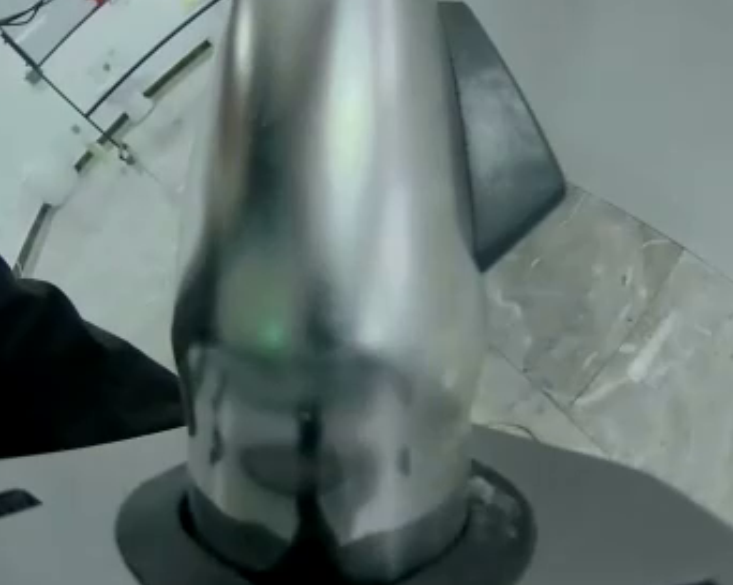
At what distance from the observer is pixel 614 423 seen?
1.139 feet

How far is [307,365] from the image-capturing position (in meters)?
0.074

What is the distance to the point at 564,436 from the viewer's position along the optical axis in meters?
0.368

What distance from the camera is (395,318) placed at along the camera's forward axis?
0.091 meters

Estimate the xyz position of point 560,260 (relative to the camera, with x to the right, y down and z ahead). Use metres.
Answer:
(0.290, -0.041, 0.452)

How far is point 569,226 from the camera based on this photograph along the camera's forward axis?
1.522ft

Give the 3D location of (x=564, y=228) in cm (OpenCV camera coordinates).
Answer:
(31.2, -9.2, 46.7)

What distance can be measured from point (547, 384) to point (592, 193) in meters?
0.312

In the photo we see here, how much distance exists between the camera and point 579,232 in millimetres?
454

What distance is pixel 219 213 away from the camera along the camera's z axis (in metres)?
0.084

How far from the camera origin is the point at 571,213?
470 mm

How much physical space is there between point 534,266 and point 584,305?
0.297ft

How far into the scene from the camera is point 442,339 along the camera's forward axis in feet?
0.313

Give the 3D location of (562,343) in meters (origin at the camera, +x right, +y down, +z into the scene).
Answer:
(0.262, 0.074, 0.411)
